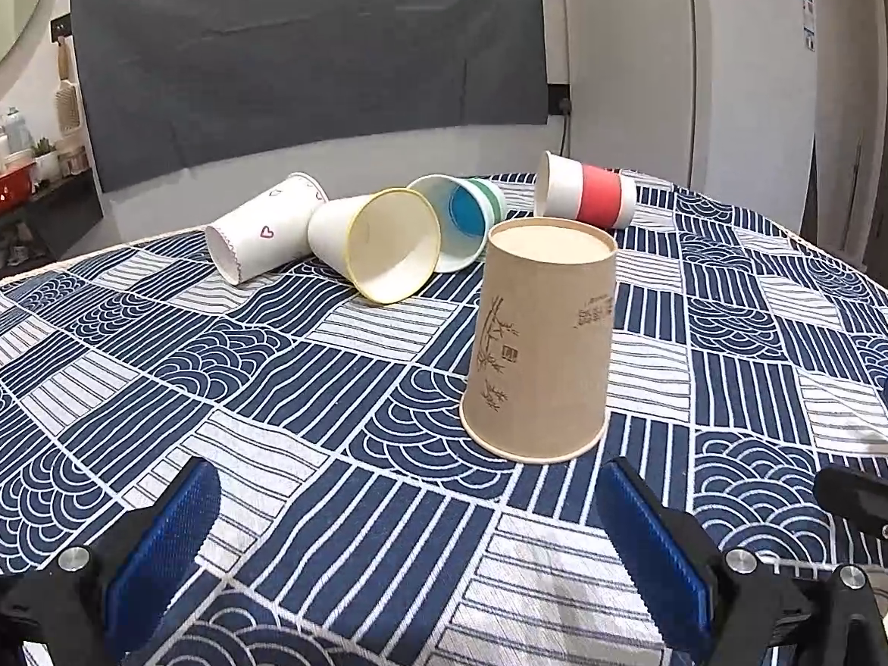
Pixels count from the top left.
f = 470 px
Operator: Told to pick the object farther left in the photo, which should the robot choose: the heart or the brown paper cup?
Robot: the heart
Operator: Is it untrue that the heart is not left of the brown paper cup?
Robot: yes
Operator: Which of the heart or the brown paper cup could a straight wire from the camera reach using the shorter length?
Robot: the brown paper cup
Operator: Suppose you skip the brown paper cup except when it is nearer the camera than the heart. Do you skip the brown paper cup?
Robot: no
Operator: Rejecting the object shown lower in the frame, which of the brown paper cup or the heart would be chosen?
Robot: the heart
